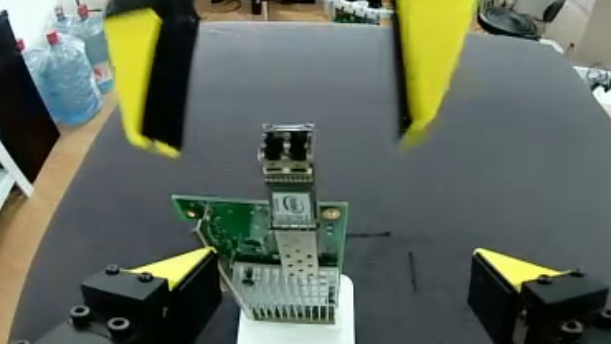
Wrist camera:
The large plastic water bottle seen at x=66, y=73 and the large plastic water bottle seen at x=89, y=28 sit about 0.304 meters from each other.
